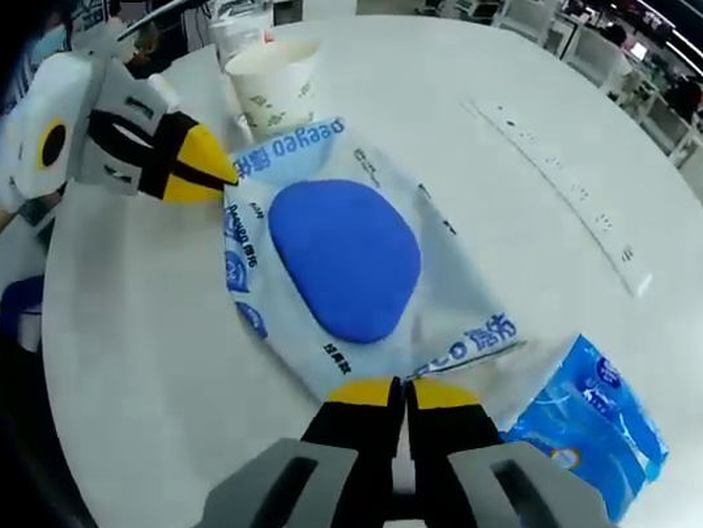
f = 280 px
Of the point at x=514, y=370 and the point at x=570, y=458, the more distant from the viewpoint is the point at x=514, y=370.
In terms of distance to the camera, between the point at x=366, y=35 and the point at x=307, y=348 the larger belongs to the point at x=366, y=35.
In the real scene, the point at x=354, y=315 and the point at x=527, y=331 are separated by 0.11 m, point to point.
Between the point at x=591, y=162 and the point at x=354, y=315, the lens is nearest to the point at x=354, y=315.
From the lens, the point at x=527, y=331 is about 0.15 m away.
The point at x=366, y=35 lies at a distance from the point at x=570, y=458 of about 0.60 m.
